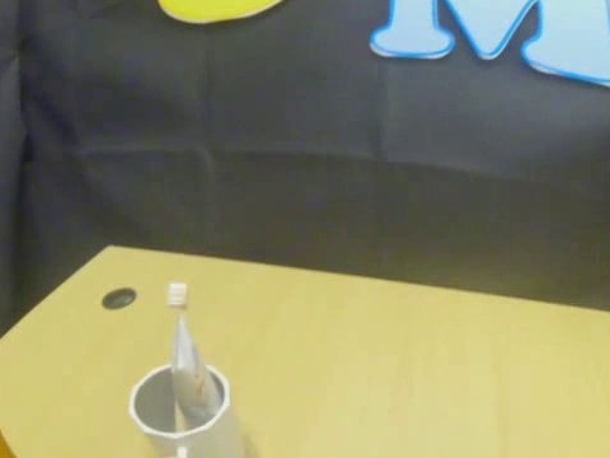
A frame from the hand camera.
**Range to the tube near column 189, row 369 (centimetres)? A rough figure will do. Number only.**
24

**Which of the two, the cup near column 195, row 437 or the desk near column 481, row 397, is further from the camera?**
desk

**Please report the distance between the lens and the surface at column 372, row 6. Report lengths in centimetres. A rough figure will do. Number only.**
51

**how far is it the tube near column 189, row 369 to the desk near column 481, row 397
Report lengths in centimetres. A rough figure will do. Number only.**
31

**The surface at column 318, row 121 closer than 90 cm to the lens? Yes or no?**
yes

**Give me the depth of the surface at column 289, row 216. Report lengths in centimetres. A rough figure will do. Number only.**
67

